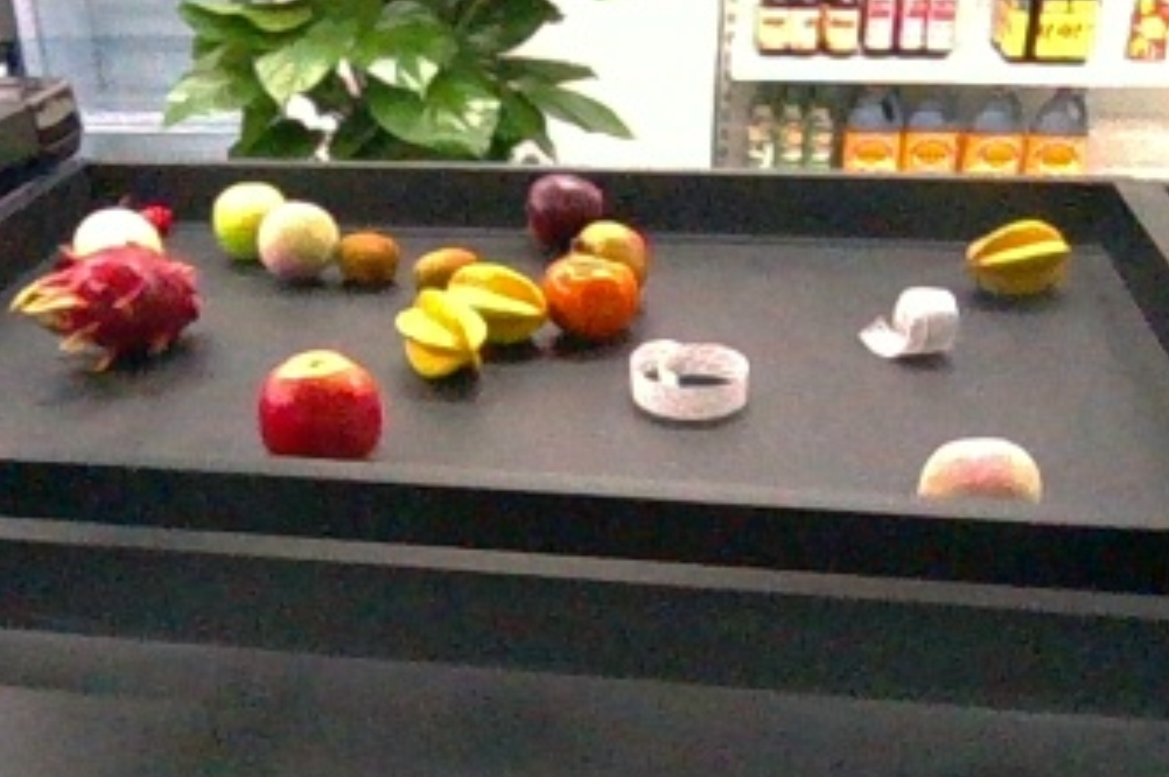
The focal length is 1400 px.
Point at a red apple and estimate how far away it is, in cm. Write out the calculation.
Location: (316, 397)
Edge pixels: (260, 404), (379, 404)
Apparent size = 379 - 260 = 119 px
Physical size ~ 9.0 cm
Distance = focal length * physical size / apparent size = 1400 * 9.0 / 119 = 105.9 cm
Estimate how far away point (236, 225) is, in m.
1.486
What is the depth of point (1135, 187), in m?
1.448
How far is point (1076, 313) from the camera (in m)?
1.311
